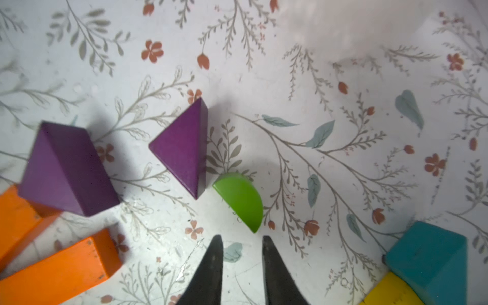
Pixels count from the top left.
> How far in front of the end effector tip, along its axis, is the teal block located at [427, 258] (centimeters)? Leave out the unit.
0.9
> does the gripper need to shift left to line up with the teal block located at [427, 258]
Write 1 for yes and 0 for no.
0
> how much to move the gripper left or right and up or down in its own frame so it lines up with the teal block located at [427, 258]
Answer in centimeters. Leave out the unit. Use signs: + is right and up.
(12.2, -2.2)
